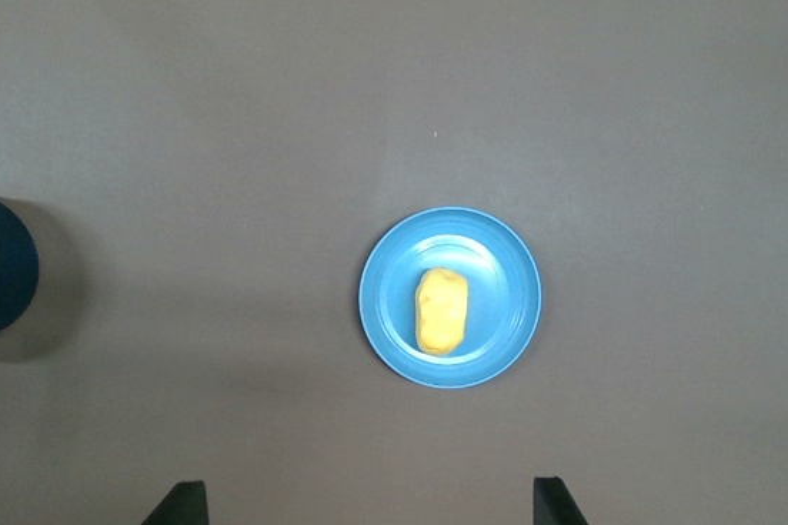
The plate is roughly 19.8 cm across.
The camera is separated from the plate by 60.7 cm.
